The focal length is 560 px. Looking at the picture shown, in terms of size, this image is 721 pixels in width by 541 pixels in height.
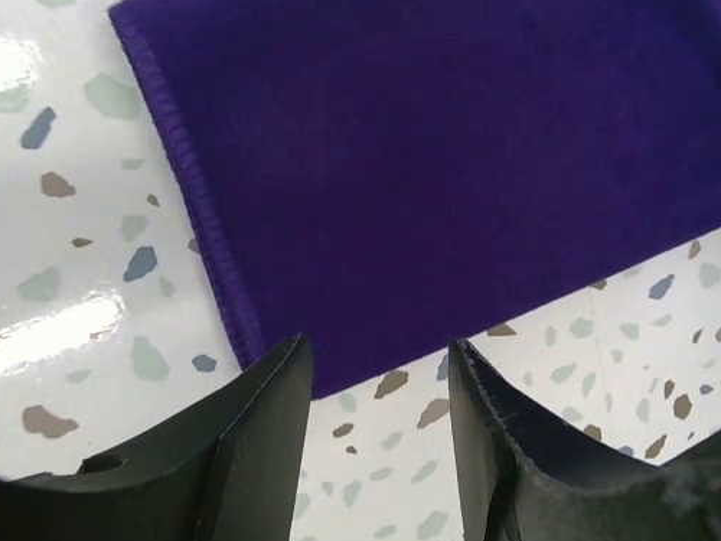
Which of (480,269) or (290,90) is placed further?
(480,269)

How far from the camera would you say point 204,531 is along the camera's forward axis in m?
0.070

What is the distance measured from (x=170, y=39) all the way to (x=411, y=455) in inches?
8.51

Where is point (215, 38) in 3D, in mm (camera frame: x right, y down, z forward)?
(-51, -82, 200)

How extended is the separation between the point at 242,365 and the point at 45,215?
0.092 metres

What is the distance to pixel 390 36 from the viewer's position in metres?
0.216

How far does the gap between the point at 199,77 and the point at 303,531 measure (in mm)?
213

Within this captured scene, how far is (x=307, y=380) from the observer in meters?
0.140

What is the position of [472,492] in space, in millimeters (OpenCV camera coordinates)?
(19, 39, 97)

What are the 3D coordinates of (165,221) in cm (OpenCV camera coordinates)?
(-7.5, -1.9, 22.3)

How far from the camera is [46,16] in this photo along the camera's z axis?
7.63 inches

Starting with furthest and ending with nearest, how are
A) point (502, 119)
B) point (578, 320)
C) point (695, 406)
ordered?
point (695, 406) > point (578, 320) > point (502, 119)

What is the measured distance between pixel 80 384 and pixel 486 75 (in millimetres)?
207

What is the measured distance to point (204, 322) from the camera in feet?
0.780

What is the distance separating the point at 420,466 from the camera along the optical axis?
291 millimetres

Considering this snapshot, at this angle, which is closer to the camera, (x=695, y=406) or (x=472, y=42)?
(x=472, y=42)

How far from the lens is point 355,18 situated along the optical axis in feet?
0.694

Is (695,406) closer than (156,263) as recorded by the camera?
No

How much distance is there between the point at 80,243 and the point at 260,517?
15.7 centimetres

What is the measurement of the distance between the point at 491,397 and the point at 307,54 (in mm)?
158

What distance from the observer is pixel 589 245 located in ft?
0.888

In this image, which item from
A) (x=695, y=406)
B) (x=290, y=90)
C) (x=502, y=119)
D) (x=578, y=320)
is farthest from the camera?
(x=695, y=406)

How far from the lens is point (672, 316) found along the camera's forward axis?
318mm
